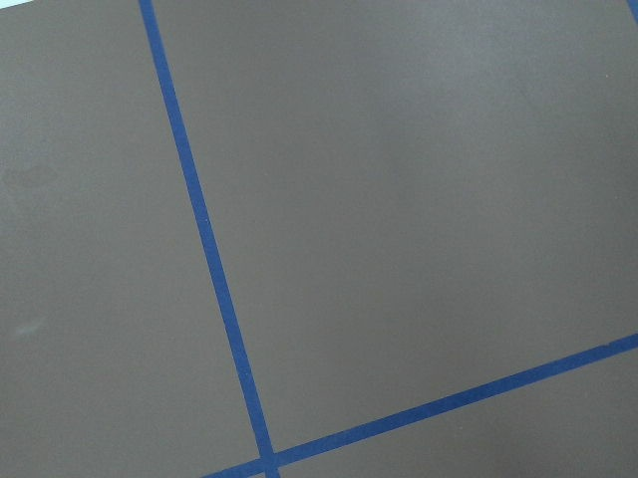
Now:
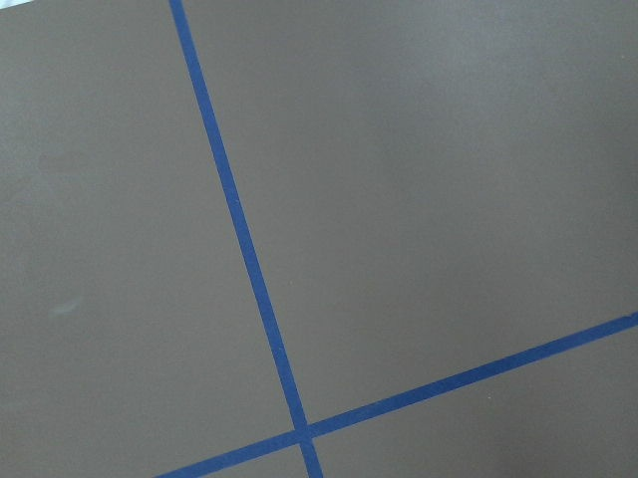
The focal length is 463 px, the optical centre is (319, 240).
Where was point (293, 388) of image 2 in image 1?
[259, 415]
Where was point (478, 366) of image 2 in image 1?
[451, 395]
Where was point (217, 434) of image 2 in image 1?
[180, 461]
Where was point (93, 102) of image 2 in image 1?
[61, 116]
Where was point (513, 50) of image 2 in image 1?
[495, 67]
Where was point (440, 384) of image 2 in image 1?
[411, 413]
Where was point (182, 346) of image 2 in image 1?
[147, 369]
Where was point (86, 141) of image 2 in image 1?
[53, 157]
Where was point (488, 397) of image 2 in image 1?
[461, 427]
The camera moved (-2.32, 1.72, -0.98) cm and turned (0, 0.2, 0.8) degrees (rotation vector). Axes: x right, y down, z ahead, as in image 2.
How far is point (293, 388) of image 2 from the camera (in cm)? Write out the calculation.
In image 1: (259, 415)
Lens distortion: small
Corrected for the turn = (259, 415) rotated by (0, -0.2, -0.8) degrees = (260, 416)
Disparity in x = 260 - 293 = -33 px
Pixels from centre = 260 - 319 = -59 px
Depth = (focal length · move right - pixels from centre · move ahead) / disparity = (463 · (-2.32) - (-59) · (-0.98)) / (-33) = (-1074.16 - 57.82) / (-33) = -1131.98 / (-33) = 34.3 cm
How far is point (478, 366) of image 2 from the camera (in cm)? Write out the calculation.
In image 1: (451, 395)
Lens distortion: small
Corrected for the turn = (451, 395) rotated by (0, -0.2, -0.8) degrees = (451, 393)
Disparity in x = 451 - 478 = -27 px
Pixels from centre = 451 - 319 = 132 px
Depth = (focal length · move right - pixels from centre · move ahead) / disparity = (463 · (-2.32) - 132 · (-0.98)) / (-27) = (-1074.16 - (-129.36)) / (-27) = -944.8 / (-27) = 35.0 cm
